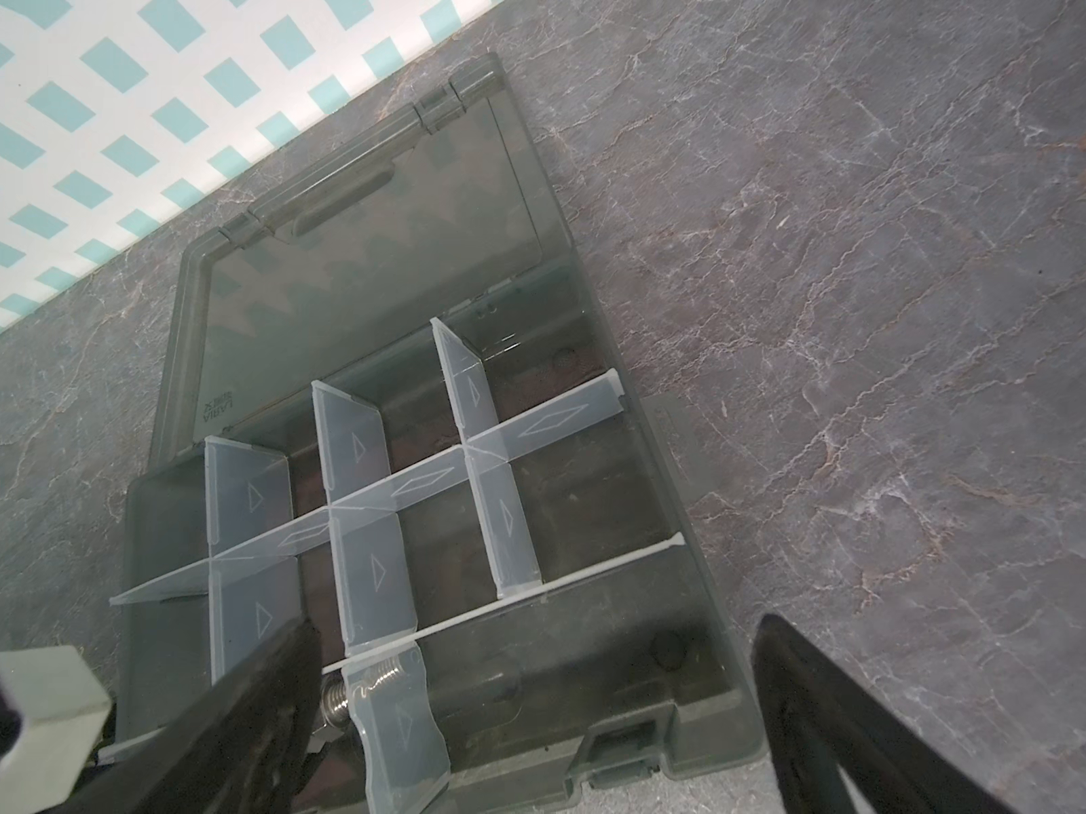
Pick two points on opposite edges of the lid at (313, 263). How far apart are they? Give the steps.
Actual size ≈ 30.4 cm
Opposite edges: (170, 338), (532, 149)
Size in pixels = sqrt((532 - 170)^2 + (338 - 149)^2) = 408 px
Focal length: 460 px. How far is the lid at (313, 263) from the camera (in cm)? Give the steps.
Distance from the camera = focal length * actual size / size in pixels = 460 * 30.4 / 408 = 34.3 cm
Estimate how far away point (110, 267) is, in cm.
44.2
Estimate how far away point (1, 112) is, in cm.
36.1
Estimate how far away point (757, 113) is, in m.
0.262
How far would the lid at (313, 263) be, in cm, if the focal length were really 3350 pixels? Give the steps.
Distance from the camera = focal length * actual size / size in pixels = 3350 * 30.4 / 408 = 249.6 cm
